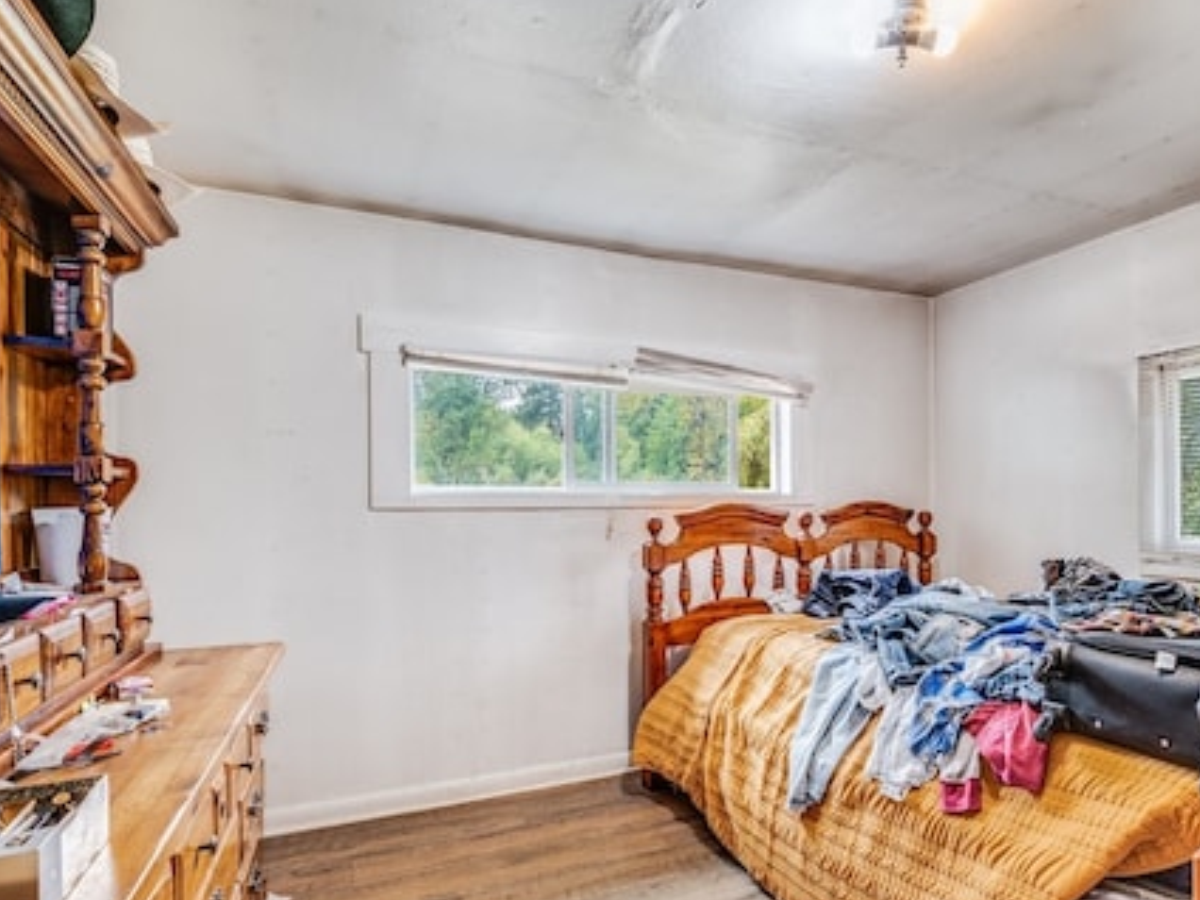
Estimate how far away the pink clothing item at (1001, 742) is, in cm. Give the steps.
Edges: (1007, 701), (1007, 787)
Actual size ≈ 19.3 cm
Size in pixels = 787 - 701 = 86 px
Focal length ≈ 770 px
Distance = focal length × actual size / size in pixels = 770 × 19.3 / 86 = 172.8 cm
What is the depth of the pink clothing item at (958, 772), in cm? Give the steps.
Edges: (964, 731), (964, 815)
Actual size ≈ 19.6 cm
Size in pixels = 815 - 731 = 84 px
Distance = focal length × actual size / size in pixels = 770 × 19.6 / 84 = 179.7 cm
